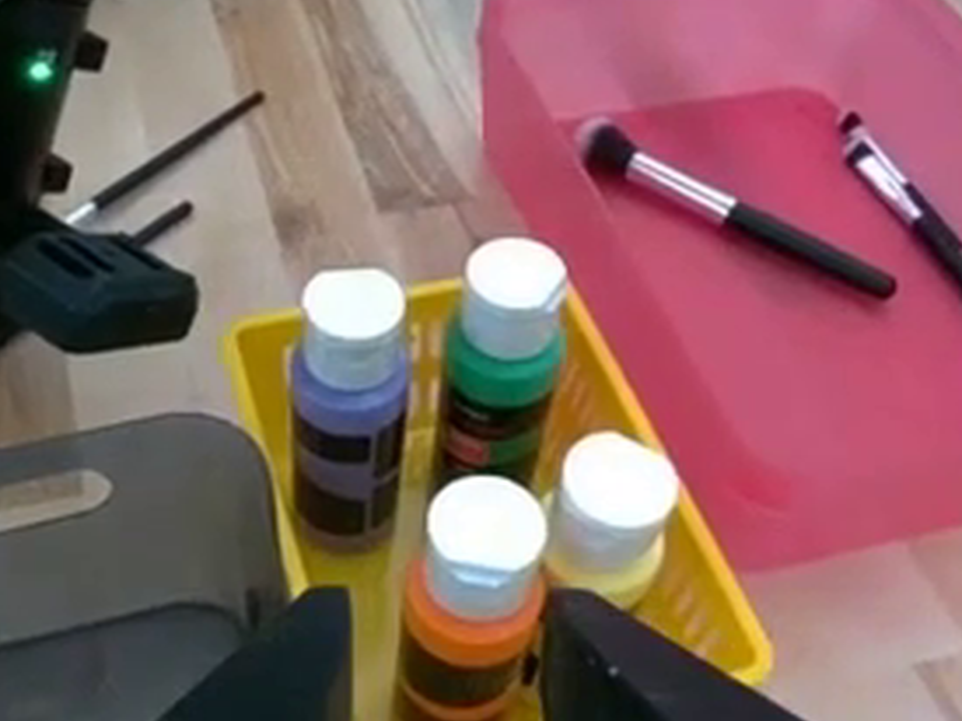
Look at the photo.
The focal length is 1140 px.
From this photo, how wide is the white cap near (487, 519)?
26 millimeters
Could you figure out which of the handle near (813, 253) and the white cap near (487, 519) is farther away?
the handle
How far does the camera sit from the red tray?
407 millimeters
